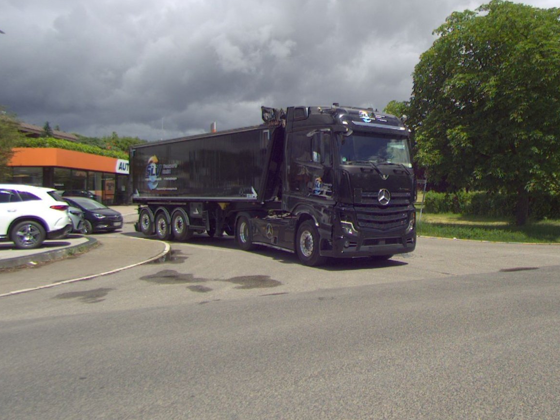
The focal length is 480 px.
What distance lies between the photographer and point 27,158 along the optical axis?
117ft

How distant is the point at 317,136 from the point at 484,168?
10694mm

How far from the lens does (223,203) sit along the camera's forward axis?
1583cm

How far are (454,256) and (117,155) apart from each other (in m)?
38.6

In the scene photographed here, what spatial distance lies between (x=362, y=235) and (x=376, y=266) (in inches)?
31.6

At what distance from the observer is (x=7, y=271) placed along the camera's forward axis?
1012 cm

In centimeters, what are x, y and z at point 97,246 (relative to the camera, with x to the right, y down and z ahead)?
(-511, 97, 1416)

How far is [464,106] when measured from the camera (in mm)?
20816

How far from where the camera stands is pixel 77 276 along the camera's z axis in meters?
9.66

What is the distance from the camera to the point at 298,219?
11.6 m

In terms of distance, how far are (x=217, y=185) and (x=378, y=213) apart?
20.4 feet

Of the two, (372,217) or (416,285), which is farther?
(372,217)

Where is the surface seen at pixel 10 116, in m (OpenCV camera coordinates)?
(-17.69, -5.96, 33.55)

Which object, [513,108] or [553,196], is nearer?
[513,108]

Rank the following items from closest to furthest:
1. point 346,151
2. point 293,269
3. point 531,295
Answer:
point 531,295, point 293,269, point 346,151

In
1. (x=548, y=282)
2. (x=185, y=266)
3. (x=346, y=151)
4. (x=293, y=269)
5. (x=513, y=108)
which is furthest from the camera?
(x=513, y=108)

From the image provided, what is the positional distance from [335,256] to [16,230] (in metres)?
8.25

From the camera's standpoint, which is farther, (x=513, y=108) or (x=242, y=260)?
(x=513, y=108)

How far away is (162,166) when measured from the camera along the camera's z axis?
17.9m

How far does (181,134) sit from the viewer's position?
16.8 m

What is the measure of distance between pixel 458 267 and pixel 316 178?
147 inches

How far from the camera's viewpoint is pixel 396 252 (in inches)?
502

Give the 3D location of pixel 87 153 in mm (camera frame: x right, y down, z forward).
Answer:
(-15242, -4379, 39963)
